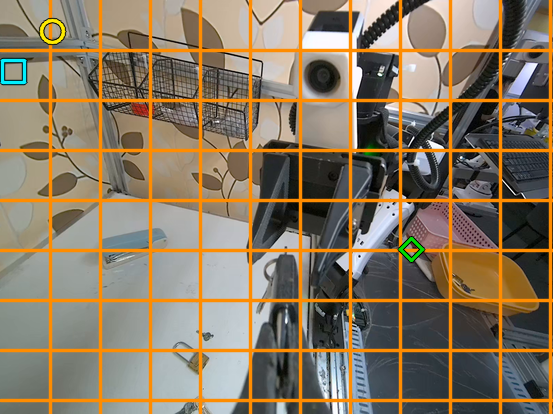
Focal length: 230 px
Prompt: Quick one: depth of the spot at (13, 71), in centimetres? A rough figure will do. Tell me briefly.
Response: 52 centimetres or so.

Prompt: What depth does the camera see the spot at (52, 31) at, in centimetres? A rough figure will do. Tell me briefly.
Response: 58 centimetres from the camera.

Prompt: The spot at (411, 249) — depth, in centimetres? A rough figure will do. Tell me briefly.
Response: The camera is 80 centimetres from the spot at (411, 249).

